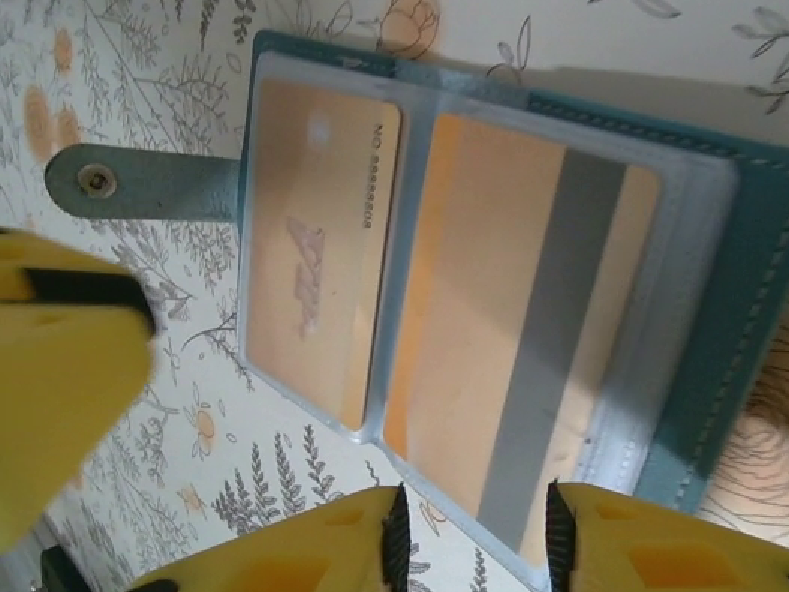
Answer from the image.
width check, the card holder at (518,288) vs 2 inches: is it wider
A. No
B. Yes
B
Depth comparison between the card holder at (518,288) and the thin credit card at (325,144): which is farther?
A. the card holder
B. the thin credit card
B
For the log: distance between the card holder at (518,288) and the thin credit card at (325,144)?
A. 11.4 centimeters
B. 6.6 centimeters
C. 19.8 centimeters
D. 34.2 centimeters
B
